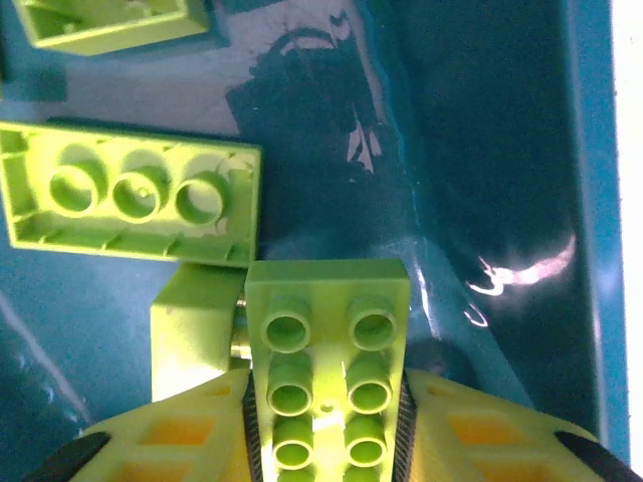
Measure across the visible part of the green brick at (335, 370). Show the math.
Actual span ≈ 3.1 cm
Endpoints: (252, 370), (402, 370)
Span in pixels = 402 - 252 = 150 px
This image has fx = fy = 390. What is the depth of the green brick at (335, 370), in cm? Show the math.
Depth = focal length * actual span / span in pixels = 390 * 3.1 / 150 = 8.1 cm
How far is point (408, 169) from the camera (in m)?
0.109
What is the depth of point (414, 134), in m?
0.102
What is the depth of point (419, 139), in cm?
10.2
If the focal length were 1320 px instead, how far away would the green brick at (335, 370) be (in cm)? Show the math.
Depth = focal length * actual span / span in pixels = 1320 * 3.1 / 150 = 27.3 cm
